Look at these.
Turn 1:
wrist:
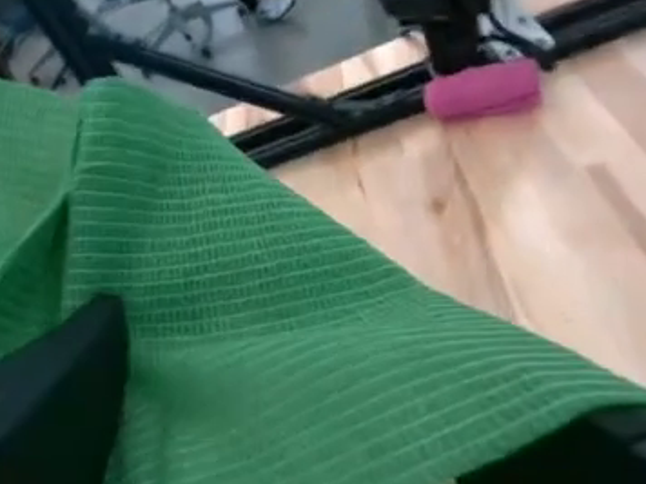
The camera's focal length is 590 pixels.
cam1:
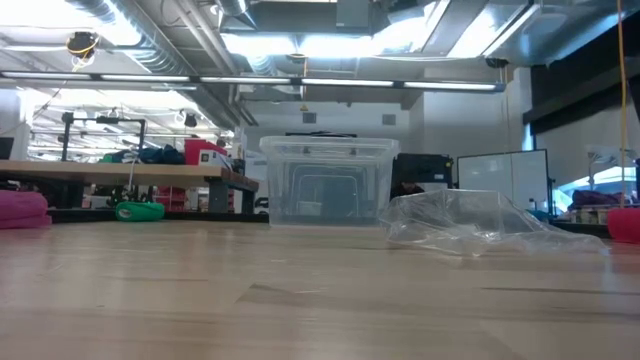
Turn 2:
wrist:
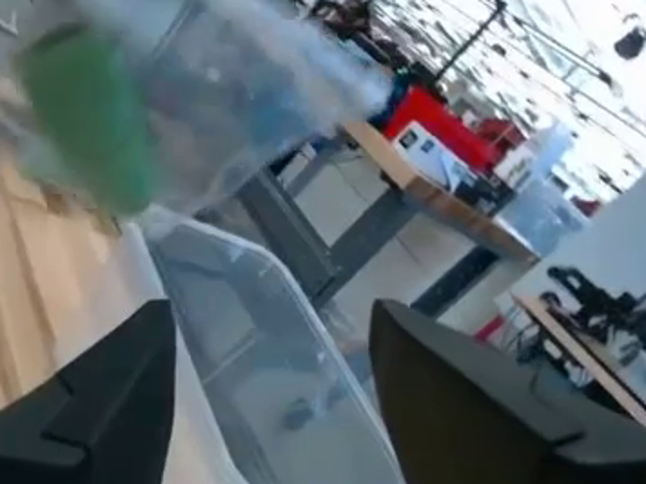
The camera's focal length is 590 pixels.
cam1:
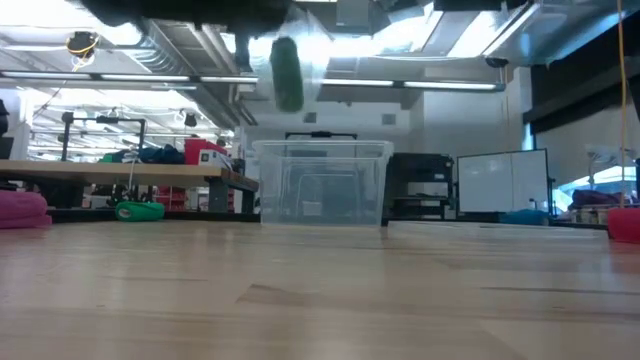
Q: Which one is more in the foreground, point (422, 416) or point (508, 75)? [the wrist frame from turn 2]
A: Point (422, 416).
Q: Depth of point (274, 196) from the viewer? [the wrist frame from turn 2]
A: 152.5 centimetres.
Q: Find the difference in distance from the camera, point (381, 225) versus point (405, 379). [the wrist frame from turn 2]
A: 126.5 centimetres.
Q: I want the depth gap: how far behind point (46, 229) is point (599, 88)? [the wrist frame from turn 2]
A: 347.2 centimetres.
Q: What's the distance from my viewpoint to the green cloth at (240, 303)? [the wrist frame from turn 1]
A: 10.0 centimetres.
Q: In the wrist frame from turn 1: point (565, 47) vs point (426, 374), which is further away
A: Point (565, 47).
